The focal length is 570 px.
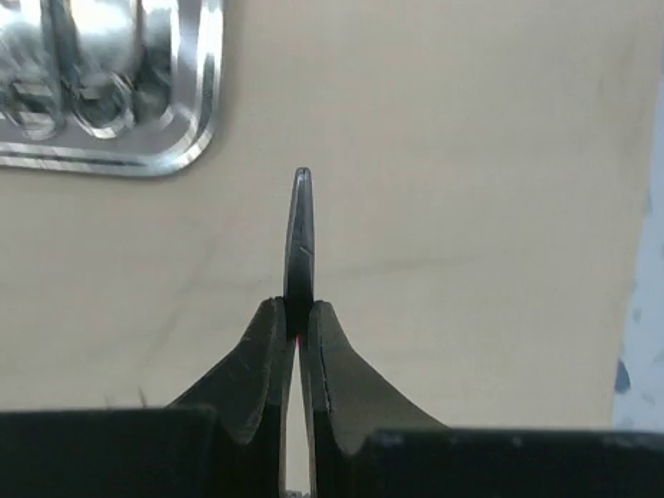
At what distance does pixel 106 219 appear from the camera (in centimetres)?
25.8

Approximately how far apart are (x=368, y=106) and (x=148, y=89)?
9.7 cm

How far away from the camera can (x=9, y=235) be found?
25.5cm

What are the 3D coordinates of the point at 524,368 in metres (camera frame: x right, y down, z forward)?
(0.104, 0.065, 0.309)

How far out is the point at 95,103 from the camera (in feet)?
0.787

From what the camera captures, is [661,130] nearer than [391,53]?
No

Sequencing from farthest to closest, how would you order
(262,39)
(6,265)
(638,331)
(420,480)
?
1. (638,331)
2. (6,265)
3. (262,39)
4. (420,480)

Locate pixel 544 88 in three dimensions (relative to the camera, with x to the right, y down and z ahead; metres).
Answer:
(0.096, -0.073, 0.258)

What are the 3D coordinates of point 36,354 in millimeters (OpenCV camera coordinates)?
(-150, 53, 276)

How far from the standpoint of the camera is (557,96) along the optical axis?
260 mm

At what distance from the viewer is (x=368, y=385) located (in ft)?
0.292

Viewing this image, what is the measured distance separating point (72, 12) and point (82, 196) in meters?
0.079

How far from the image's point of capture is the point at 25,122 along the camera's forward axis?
0.785 ft

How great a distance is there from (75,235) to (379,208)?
0.473 ft

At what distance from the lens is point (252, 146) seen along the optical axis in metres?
0.254

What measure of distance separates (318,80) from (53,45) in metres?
0.114

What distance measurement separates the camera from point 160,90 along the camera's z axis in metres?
0.241

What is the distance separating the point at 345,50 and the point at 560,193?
124mm

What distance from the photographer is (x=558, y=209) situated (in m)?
0.279

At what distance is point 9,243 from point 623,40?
296 millimetres

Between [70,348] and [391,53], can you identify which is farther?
[70,348]

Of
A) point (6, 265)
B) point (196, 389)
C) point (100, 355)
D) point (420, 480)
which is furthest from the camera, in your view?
point (100, 355)

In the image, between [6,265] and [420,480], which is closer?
[420,480]
